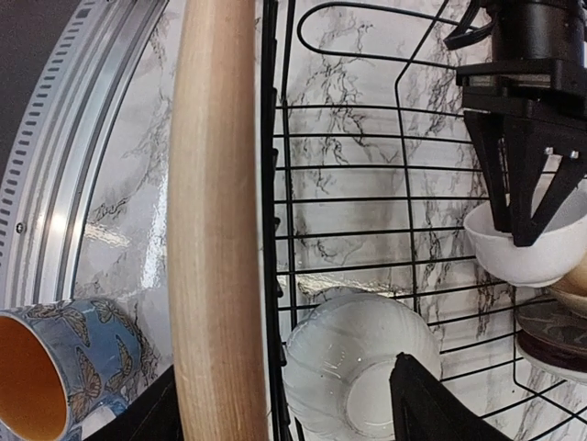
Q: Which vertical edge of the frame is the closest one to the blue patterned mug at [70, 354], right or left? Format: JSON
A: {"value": "left"}
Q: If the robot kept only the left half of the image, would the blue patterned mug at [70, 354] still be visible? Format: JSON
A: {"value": "yes"}
